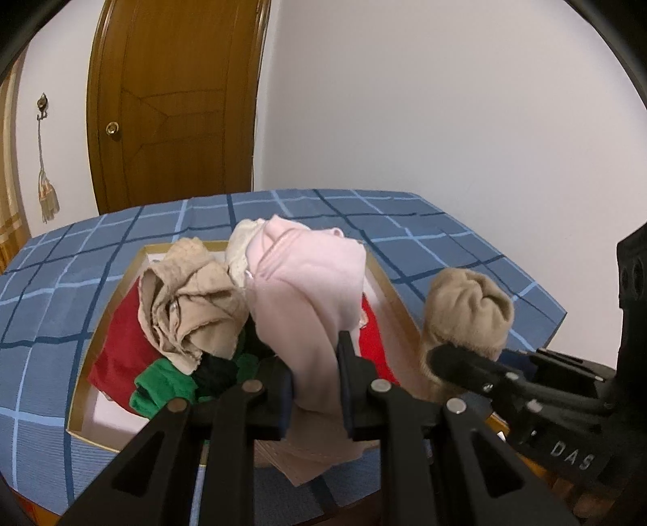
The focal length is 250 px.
- What's the depth to the blue checked bed at column 425, row 239 (centimetres)? Digits only.
= 45.8
- Quick one: depth of point column 158, row 401 (centimetres)? Digits only.
= 10.9
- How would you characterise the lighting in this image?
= The scene is lit well enough for the objects and their colours to be seen clearly.
- Does the camera see the pink garment at column 308, row 291 at a greater distance than the shallow drawer at column 121, row 283?
= no
- Need depth of point column 414, row 108 from the camera. Answer in centimetres. Digits only.
= 63.7
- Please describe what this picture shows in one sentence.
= A black gripper is positioned over a shallow box of crumpled fabric items on a blue checked surface, with a wooden door and a plain white wall in the background.
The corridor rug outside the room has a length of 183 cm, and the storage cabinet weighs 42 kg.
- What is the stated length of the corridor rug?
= The stated length of the corridor rug is 183 cm.
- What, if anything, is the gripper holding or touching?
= The gripper appears to be holding a pale pink piece of fabric.
